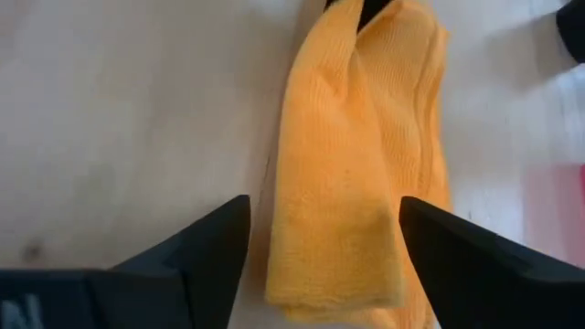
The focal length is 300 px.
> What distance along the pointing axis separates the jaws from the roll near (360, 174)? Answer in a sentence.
The forward distance from the fingertips along the tool axis to the roll near (360, 174) is 0.6 in.
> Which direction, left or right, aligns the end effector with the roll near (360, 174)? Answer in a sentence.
From the hand's current position, the roll near (360, 174) is to the right.
